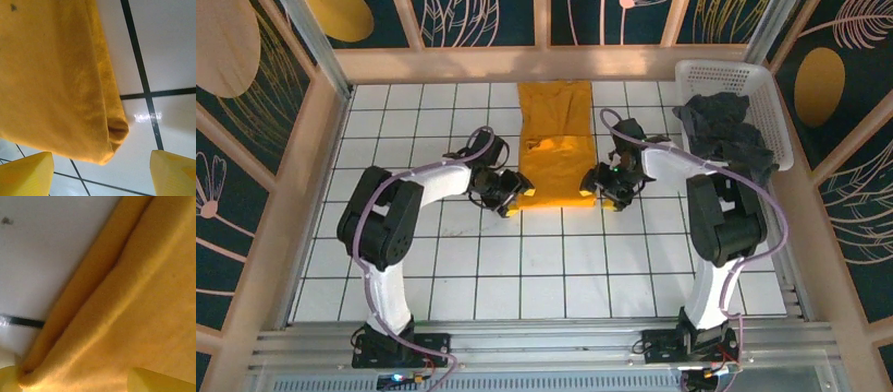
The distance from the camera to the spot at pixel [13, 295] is 0.067 m.
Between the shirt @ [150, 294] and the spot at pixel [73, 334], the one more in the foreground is the spot at pixel [73, 334].
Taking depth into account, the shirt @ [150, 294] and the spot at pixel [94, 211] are 0.052 m apart.
